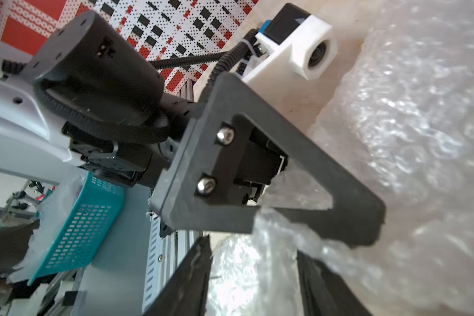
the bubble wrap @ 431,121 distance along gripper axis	1.1 centimetres
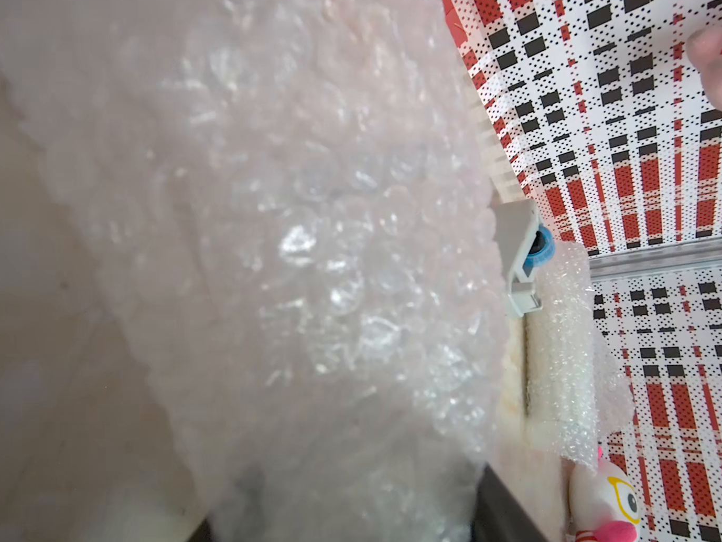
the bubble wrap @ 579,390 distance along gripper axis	23.1 centimetres
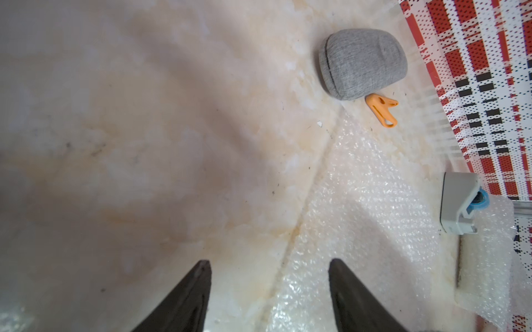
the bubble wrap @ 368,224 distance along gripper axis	10.3 centimetres
